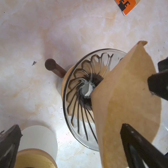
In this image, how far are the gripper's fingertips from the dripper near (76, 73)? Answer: 2.3 inches in a straight line.
